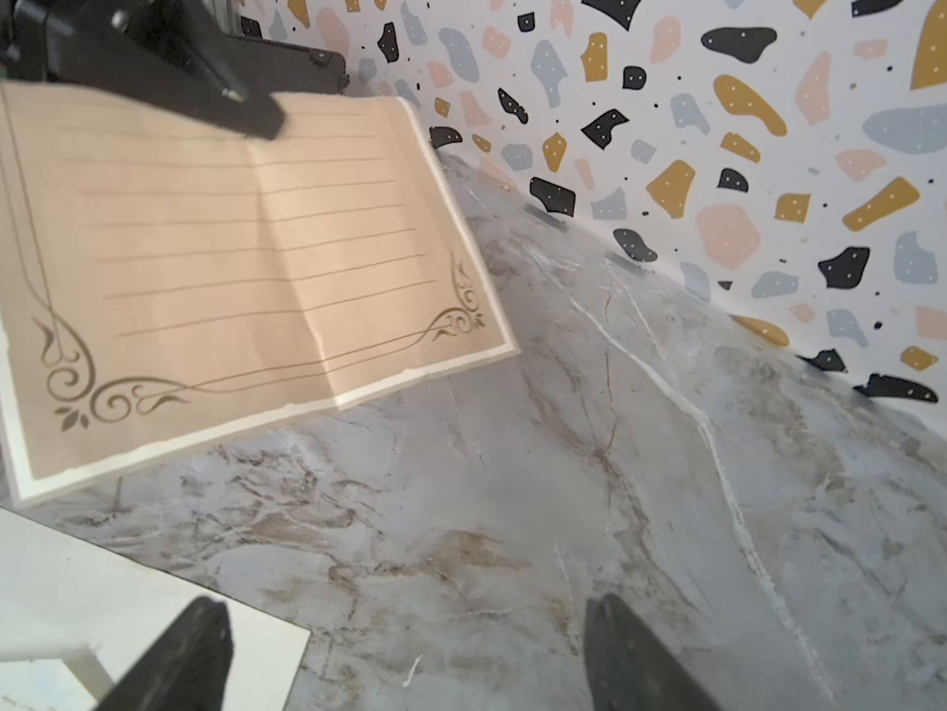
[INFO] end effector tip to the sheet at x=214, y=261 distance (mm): 135
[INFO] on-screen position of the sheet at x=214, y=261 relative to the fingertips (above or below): above
